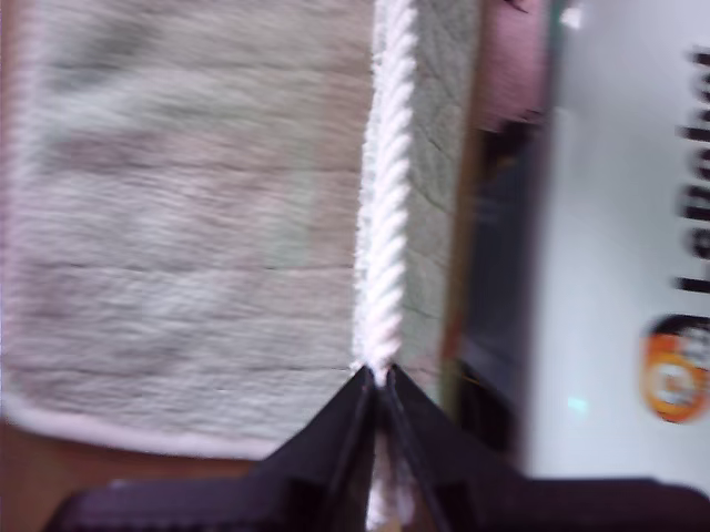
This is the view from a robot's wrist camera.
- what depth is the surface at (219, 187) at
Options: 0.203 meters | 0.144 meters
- 0.203 meters
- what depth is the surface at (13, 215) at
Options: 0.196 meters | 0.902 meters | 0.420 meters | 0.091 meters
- 0.196 meters
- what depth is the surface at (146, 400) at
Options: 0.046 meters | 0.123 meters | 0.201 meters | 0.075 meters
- 0.201 meters
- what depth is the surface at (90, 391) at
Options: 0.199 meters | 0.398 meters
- 0.199 meters
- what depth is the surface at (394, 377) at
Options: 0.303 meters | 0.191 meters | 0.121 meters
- 0.121 meters
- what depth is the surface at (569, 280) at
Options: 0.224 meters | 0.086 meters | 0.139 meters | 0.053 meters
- 0.224 meters
